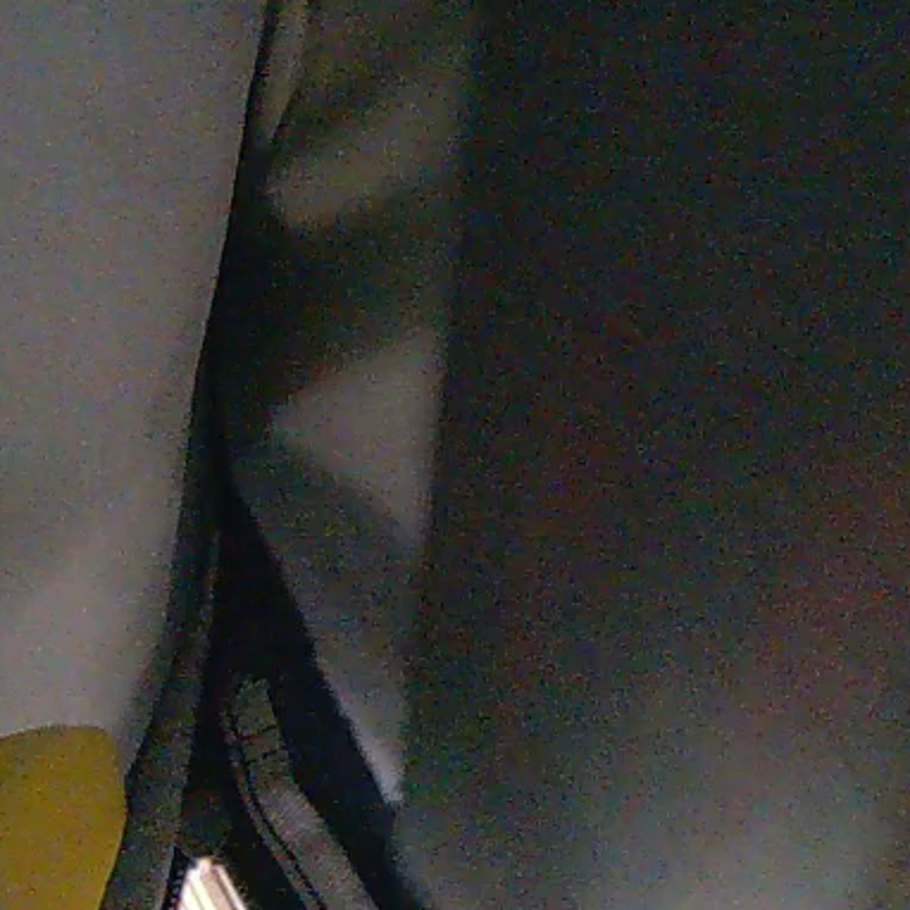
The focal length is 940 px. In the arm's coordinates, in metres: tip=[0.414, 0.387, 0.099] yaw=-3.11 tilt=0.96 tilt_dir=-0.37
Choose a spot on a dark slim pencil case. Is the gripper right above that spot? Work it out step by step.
Dark slim pencil case: at (753, 465)
Going straight down, the gripper lands at: (773, 701)
Gap right in the picture ≈ -0.004 m
Gap up in the picture ≈ 0.028 m
Picture right, in the arm's axes = (cos(yaw), sin(yaw)) = (cos(-3.11), sin(-3.11)) = (-1.000, -0.032)
Picture up, in the arm's axes = (-sin(yaw), cos(yaw)) = (0.032, -1.000)
Move = gap right × picture right + gap up × picture up = -0.004 × (-1.000, -0.032) + 0.028 × (0.032, -1.000) = (0.005, -0.028) m
New position = tip + move = (0.414, 0.387) + (0.005, -0.028) = (0.419, 0.359) m
Length of the move = √(0.005² + (-0.028)²) = 0.028 m
Lined up (within 0.02 m)? 0.028 ≥ 0.02, so no
